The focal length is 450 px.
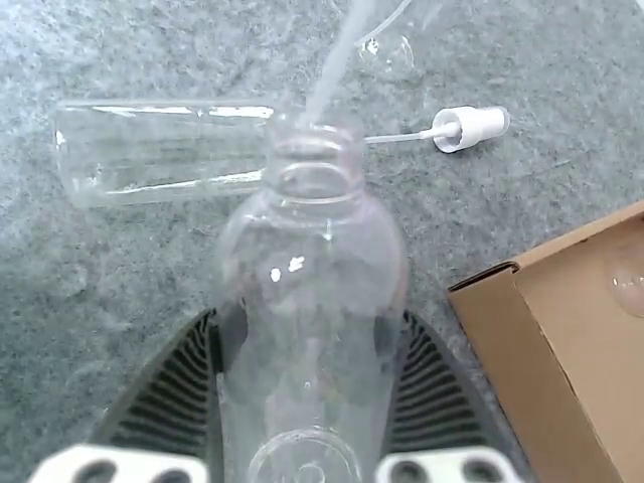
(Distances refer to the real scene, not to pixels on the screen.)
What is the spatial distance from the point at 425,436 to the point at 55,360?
150 millimetres

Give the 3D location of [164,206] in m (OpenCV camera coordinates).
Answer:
(-0.075, -0.016, 0.203)

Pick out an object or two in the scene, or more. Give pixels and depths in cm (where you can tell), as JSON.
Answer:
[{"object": "clear bottle", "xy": [307, 292]}, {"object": "bare bottle", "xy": [161, 152], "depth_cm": 21.2}]

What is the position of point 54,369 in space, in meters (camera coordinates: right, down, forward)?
(-0.104, 0.048, 0.171)

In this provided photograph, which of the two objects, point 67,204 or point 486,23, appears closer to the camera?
point 67,204

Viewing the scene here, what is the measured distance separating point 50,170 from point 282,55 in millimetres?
127

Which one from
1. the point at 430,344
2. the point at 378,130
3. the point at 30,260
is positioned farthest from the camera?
the point at 378,130

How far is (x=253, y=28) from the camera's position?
24.4 centimetres

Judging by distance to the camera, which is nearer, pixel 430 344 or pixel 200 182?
pixel 430 344

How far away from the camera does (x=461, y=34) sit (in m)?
0.286

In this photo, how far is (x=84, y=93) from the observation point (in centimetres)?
21.0

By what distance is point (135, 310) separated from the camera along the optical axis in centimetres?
18.6

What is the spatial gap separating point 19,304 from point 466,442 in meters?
0.172

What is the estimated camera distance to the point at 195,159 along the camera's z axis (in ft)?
0.704

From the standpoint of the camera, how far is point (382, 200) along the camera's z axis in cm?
23.6

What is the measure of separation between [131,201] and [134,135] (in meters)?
0.033

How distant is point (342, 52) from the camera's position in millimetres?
256

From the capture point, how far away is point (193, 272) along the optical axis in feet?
0.646
